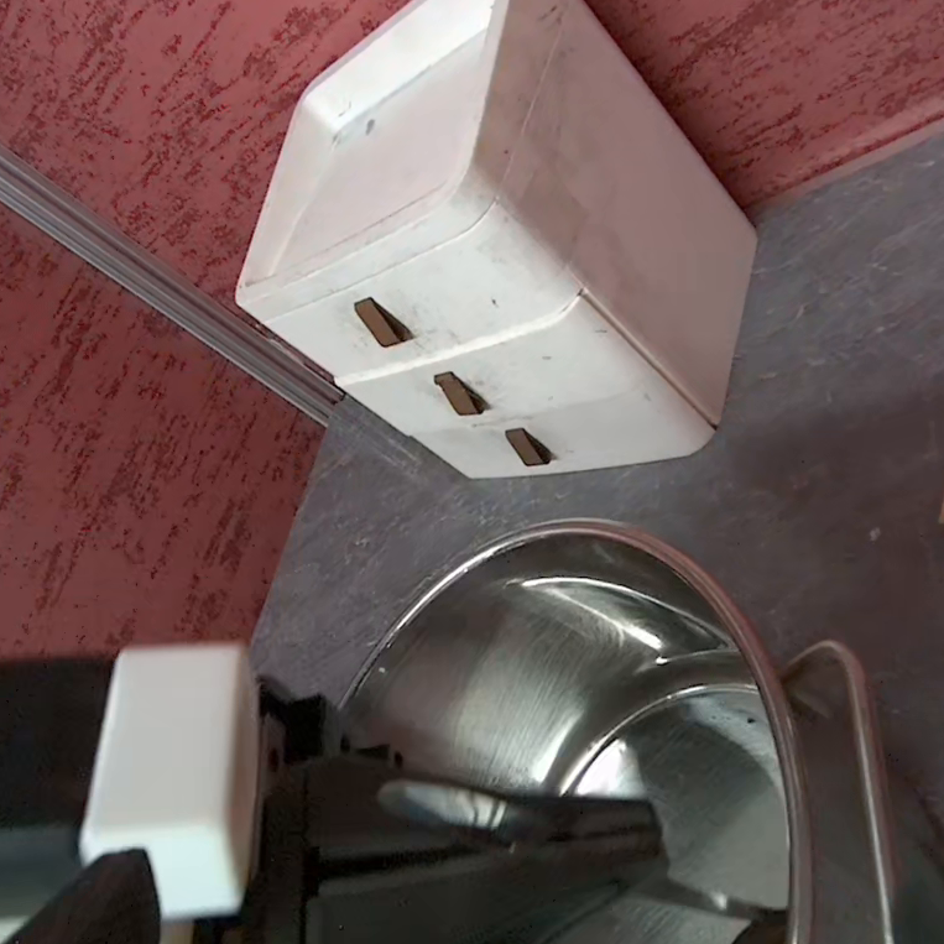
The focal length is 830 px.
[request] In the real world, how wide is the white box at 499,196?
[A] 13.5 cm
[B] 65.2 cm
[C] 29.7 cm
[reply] C
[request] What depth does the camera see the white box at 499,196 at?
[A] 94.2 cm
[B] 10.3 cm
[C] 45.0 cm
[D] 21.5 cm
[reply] C
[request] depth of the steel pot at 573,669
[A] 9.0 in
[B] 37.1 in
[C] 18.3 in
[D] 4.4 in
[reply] C
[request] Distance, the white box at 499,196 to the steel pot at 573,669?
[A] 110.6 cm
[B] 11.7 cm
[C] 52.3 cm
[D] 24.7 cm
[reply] D
